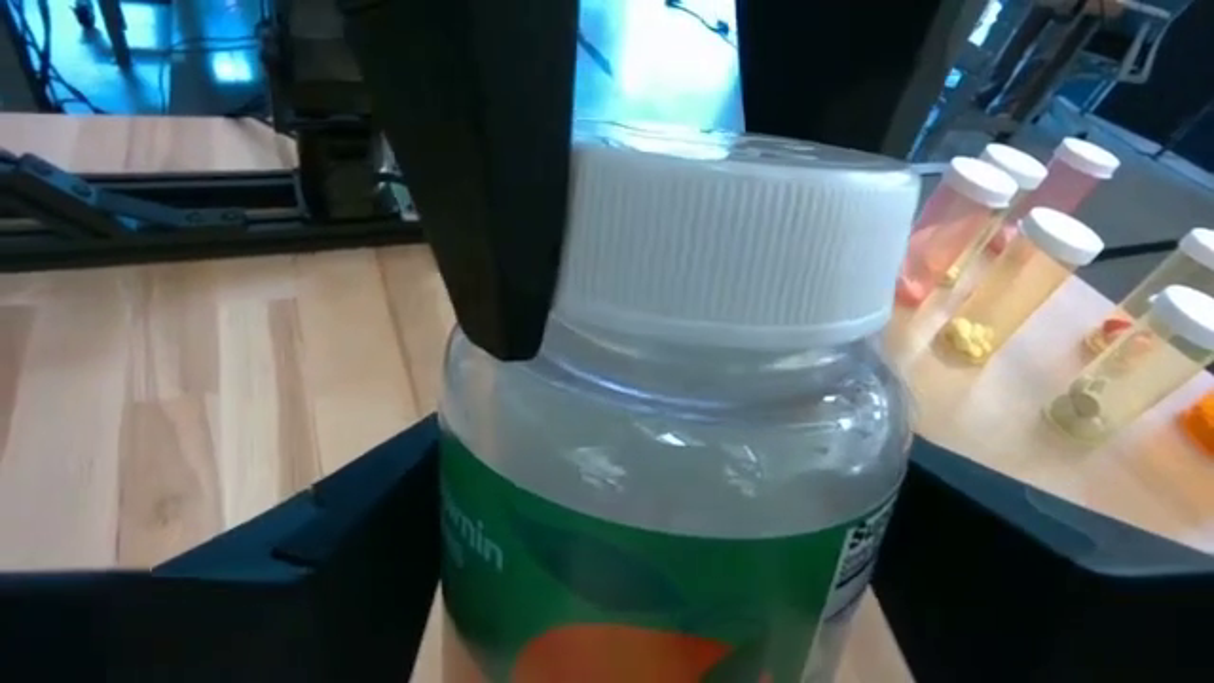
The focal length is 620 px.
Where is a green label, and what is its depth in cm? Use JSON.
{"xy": [588, 598], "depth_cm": 6.7}
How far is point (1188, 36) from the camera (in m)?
3.284
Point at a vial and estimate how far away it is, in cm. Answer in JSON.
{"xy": [1158, 357], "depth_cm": 20.5}
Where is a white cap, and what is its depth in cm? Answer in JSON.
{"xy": [735, 243], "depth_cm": 5.9}
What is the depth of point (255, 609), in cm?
4.9
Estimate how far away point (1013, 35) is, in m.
2.775
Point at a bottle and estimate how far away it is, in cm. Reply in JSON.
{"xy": [672, 458], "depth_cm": 6.4}
